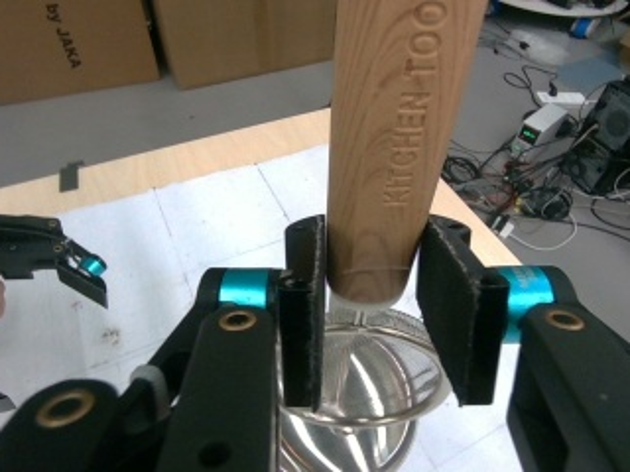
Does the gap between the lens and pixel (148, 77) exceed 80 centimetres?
yes
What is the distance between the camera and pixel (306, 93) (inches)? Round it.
Roughly 73 inches.
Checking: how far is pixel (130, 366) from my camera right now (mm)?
Looks like 376 millimetres.
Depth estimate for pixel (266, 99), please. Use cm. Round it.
183 centimetres or so.
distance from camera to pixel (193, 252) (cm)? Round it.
Estimated at 46 centimetres.
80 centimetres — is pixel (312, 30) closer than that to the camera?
no
